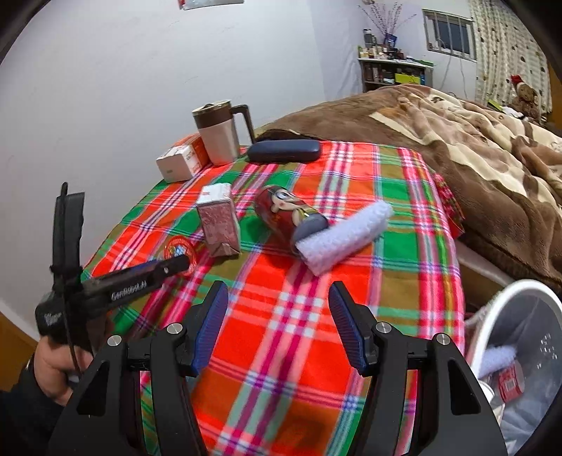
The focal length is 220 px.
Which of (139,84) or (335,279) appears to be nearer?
(335,279)

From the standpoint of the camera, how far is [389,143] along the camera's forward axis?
1.442ft

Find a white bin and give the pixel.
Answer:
(527, 291)

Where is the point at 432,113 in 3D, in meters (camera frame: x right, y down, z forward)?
(0.652, -0.492, 0.615)

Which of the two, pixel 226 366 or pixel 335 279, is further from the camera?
pixel 335 279

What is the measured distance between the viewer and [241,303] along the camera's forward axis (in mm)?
209

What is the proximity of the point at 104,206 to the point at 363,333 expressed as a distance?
1.08 metres

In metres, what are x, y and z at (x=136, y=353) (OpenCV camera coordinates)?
(-0.054, 0.047, 0.061)

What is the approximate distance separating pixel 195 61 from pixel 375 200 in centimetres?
108.2

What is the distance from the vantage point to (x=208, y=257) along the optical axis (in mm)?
263

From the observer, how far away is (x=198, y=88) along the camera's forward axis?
2.808ft

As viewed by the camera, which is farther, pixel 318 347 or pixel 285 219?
pixel 285 219

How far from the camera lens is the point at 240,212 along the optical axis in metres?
0.31

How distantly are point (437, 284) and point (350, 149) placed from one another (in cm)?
30.7

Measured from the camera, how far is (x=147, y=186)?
89.5 centimetres

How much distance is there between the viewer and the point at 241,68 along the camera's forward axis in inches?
37.47

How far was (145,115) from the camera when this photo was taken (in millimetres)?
740

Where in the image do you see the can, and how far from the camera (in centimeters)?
[285, 210], 22.3 centimeters

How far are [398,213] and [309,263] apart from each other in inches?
5.70
